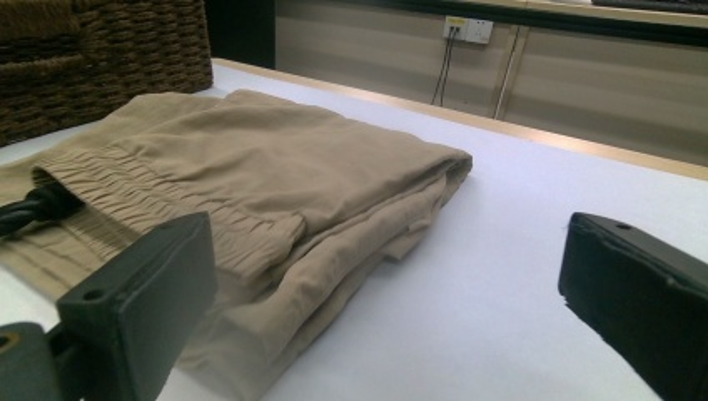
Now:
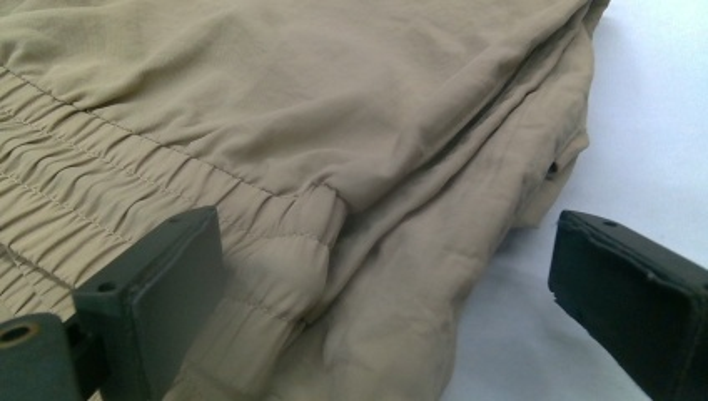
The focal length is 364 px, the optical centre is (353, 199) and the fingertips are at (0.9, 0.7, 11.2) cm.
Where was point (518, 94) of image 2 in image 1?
[396, 197]
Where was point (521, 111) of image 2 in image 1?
[395, 203]
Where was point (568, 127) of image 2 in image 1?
[416, 212]
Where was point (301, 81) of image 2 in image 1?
[290, 183]
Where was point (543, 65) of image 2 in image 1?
[413, 188]
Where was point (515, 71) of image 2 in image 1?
[400, 189]
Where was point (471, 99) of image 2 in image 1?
[372, 195]
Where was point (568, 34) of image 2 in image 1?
[431, 177]
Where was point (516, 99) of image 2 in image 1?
[395, 198]
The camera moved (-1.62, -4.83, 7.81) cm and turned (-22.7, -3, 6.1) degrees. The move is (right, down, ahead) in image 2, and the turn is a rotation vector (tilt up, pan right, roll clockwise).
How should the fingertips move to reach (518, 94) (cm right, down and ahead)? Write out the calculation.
In image 1: (396, 197)
Lens distortion: small
Corrected for the turn = (396, 197) rotated by (22.7, 3, -6.1) degrees = (412, 38)
Parallax in x = 412 − 518 = -106 px
Pixels from centre = 412 − 353 = 59 px
Depth = (focal length × move right − pixels from centre × move ahead) ÷ parallax = (364 × (-1.62) − 59 × 7.81) ÷ (-106) = (-589.68 − 460.79) ÷ (-106) = -1050.47 ÷ (-106) = 9.9 cm
Right of the camera = (x − centre x) × depth ÷ focal length = (518 − 353) × 9.9 ÷ 364 = 4.5 cm
Down from the camera = (y − centre y) × depth ÷ focal length = (94 − 199) × 9.9 ÷ 364 = -2.9 cm
From the fingertips = (right, down, depth) − fingertips = (4.5, -2.9, 9.9) − (0.9, 0.7, 11.2) = (3.6, -3.6, -1.3) cm
Between the fingers? no
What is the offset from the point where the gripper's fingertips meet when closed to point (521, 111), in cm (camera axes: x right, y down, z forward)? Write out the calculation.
In image 1: (395, 203)
Lens distortion: small
Corrected for the turn = (395, 203) rotated by (22.7, 3, -6.1) degrees = (411, 45)
Parallax in x = 411 − 521 = -110 px
Pixels from centre = 411 − 353 = 58 px
Depth = (focal length × move right − pixels from centre × move ahead) ÷ parallax = (364 × (-1.62) − 58 × 7.81) ÷ (-110) = (-589.68 − 452.98) ÷ (-110) = -1042.66 ÷ (-110) = 9.5 cm
Right of the camera = (x − centre x) × depth ÷ focal length = (521 − 353) × 9.5 ÷ 364 = 4.4 cm
Down from the camera = (y − centre y) × depth ÷ focal length = (111 − 199) × 9.5 ÷ 364 = -2.3 cm
From the fingertips = (right, down, depth) − fingertips = (4.4, -2.3, 9.5) − (0.9, 0.7, 11.2) = (3.5, -3.0, -1.7) cm
Between the fingers? no
